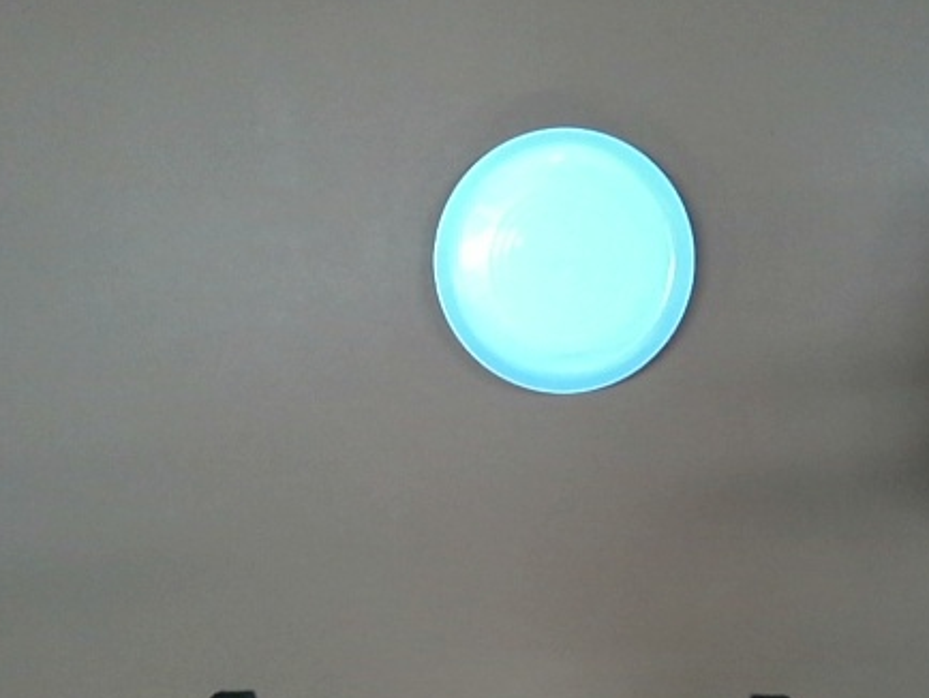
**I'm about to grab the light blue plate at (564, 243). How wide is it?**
Approximately 0.184 meters

